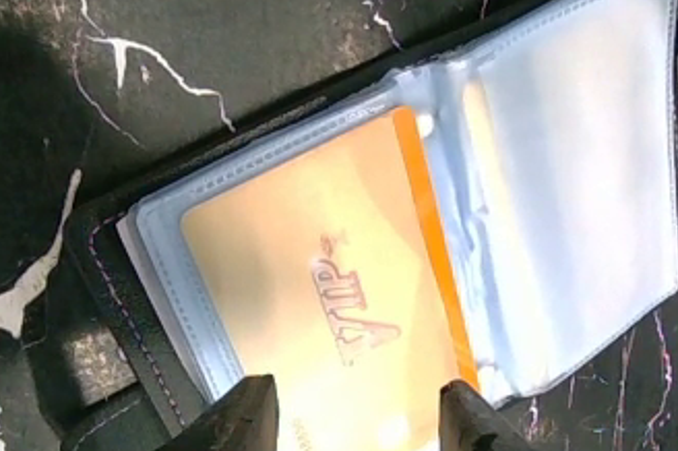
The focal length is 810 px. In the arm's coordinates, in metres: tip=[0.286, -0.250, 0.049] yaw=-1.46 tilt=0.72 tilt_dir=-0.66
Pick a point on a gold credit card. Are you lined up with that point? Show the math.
Gold credit card: at (313, 253)
Spot straight below the gripper: (288, 341)
Error right in the image ≈ 0.006 m
Error up in the image ≈ 0.018 m
Image right, in the arm's axes = (cos(yaw), sin(yaw)) = (cos(-1.46), sin(-1.46)) = (0.111, -0.994)
Image up, in the arm's axes = (-sin(yaw), cos(yaw)) = (0.994, 0.111)
Move = error right × image right + error up × image up = 0.006 × (0.111, -0.994) + 0.018 × (0.994, 0.111) = (0.019, -0.004) m
Target = tip + move = (0.286, -0.250) + (0.019, -0.004) = (0.305, -0.254) m
Distance to move = √(0.019² + (-0.004)²) = 0.019 m
Lined up (within 0.02 m)? 0.019 < 0.02, so yes
